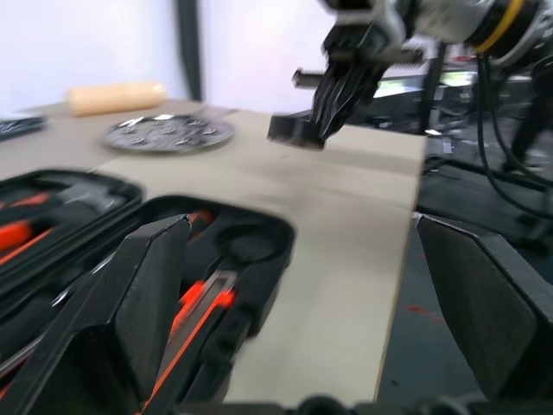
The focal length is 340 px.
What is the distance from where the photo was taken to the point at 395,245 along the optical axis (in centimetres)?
29.1

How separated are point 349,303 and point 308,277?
36 millimetres

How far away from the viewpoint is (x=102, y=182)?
0.321 meters

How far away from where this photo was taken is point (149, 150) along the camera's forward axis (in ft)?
1.555

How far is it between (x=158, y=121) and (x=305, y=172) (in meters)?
0.308

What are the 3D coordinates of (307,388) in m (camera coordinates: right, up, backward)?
(0.016, -0.091, -0.173)

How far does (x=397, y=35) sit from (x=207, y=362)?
0.903 feet

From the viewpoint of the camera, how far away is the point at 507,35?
0.972ft

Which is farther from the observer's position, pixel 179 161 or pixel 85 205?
pixel 179 161

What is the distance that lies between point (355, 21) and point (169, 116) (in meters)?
0.423

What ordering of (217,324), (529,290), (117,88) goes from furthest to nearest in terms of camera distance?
(117,88) → (217,324) → (529,290)

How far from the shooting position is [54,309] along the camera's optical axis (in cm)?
19.2

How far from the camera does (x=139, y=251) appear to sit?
72 mm

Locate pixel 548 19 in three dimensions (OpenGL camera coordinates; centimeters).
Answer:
(23.6, 16.5, -29.1)

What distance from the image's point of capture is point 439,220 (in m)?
0.095

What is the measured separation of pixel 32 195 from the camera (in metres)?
0.296

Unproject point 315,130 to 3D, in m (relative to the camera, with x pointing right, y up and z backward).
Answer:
(0.035, 0.068, -0.293)

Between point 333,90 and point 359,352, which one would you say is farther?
point 333,90

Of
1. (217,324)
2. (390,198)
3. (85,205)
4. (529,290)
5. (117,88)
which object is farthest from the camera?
(117,88)

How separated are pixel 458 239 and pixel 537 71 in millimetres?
333

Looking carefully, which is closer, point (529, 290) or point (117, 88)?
point (529, 290)

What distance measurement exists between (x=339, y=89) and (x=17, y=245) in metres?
0.273

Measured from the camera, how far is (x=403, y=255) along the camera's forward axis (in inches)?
11.05
